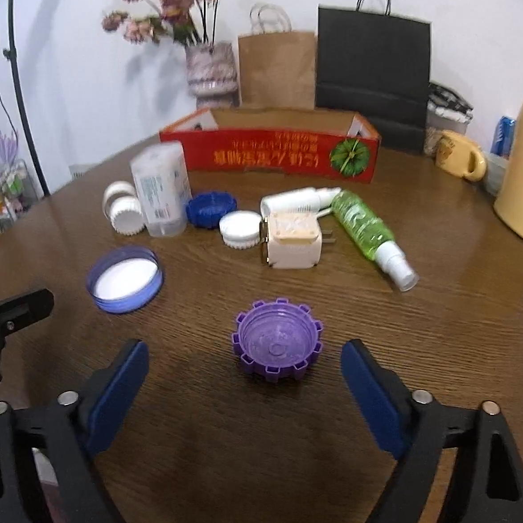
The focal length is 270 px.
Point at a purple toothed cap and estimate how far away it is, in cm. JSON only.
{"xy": [276, 346], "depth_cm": 15.7}
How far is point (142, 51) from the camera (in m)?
0.642
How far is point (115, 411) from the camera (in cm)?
7.2
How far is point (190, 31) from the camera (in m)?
0.482
